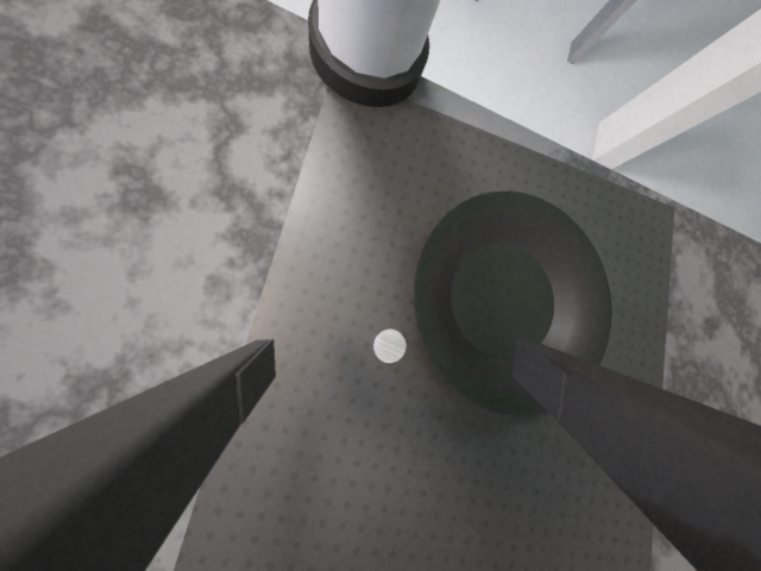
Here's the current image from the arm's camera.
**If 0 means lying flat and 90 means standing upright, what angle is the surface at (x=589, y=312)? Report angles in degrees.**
30

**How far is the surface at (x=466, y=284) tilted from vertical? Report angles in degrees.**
90

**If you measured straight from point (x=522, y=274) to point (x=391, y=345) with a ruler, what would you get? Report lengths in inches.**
5

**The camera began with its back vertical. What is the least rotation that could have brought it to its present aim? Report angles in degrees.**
76

